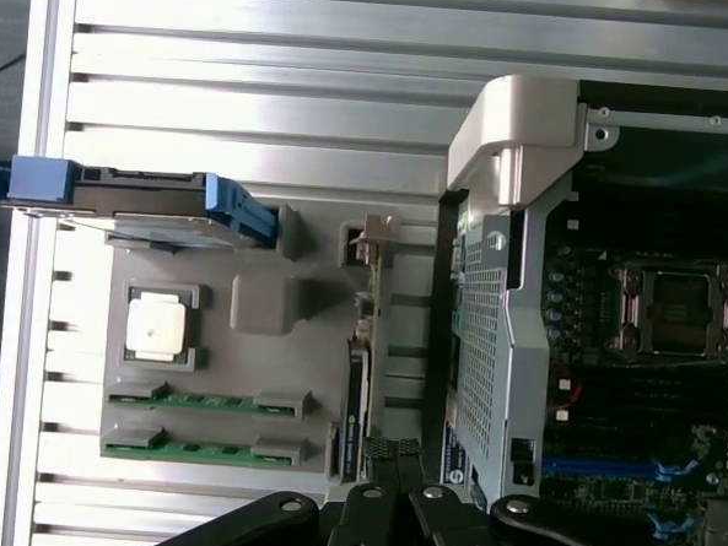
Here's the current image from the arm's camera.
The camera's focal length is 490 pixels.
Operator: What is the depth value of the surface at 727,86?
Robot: 0.380 m
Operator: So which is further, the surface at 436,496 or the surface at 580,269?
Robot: the surface at 580,269
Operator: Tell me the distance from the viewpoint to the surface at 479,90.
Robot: 0.383 m
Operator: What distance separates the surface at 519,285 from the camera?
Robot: 0.225 m
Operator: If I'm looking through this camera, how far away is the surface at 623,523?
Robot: 0.351 m
